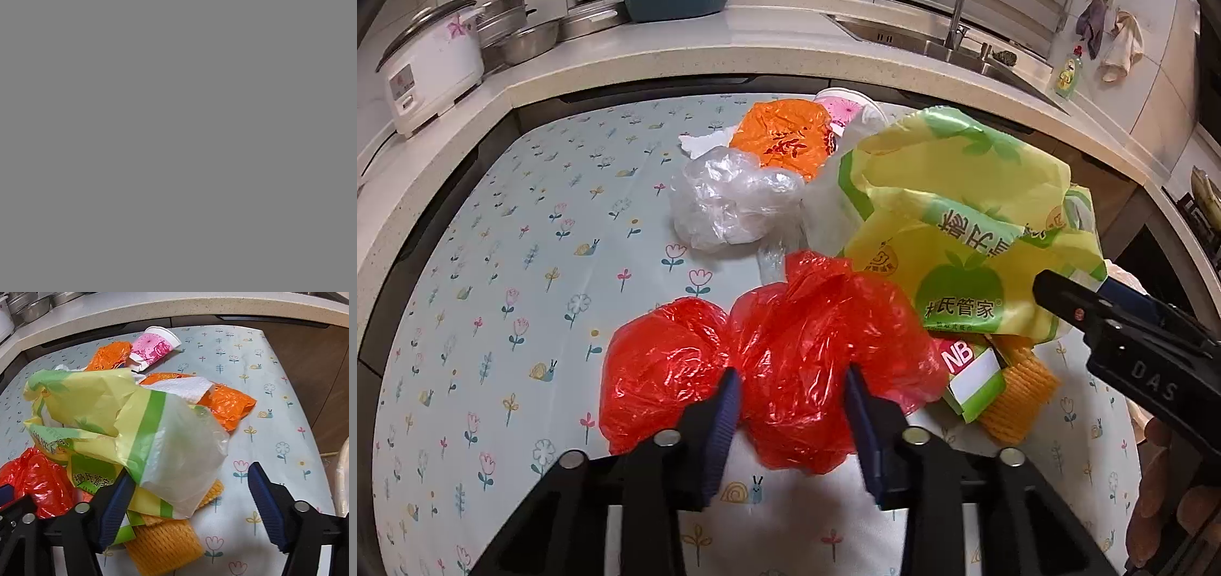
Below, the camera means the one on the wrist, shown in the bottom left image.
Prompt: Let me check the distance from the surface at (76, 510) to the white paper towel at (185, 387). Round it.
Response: I'd say 6 inches.

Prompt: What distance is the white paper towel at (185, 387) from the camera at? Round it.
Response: 8 inches from the camera.

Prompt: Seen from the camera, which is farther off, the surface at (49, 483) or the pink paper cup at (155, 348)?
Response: The pink paper cup at (155, 348) lies farther out.

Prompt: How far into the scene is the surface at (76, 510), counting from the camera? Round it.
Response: Somewhere near 3 inches.

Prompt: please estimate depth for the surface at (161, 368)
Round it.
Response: Its depth is about 12 inches.

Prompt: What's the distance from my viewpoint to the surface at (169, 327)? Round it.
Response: About 17 inches from the camera.

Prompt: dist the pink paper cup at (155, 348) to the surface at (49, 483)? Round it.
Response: About 10 inches.

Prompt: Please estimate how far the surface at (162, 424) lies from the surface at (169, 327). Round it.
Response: It's about 16 inches.

